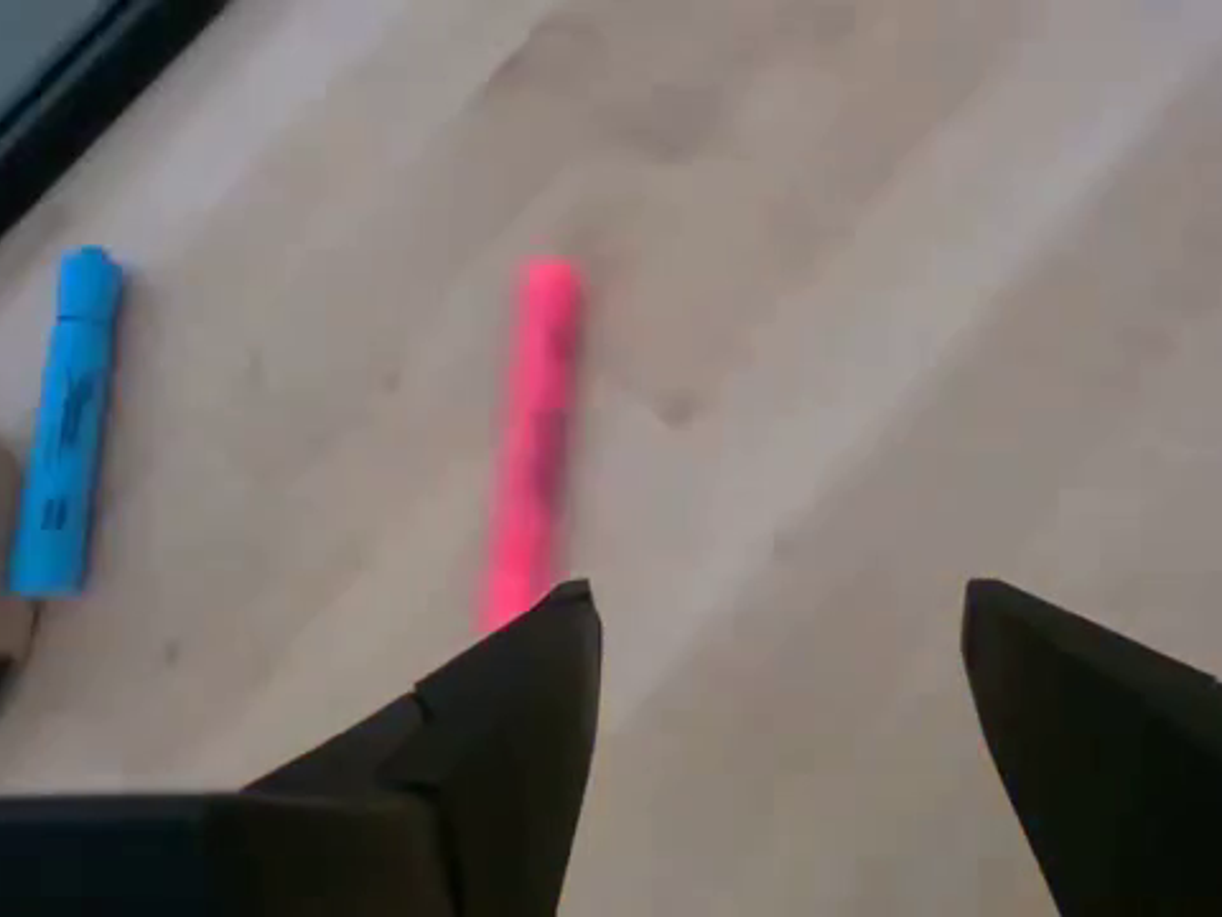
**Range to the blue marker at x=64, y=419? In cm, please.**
27.8cm

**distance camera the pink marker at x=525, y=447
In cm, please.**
26.5cm

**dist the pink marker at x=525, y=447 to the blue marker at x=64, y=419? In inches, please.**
6.4in

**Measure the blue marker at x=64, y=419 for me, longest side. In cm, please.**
12.6cm

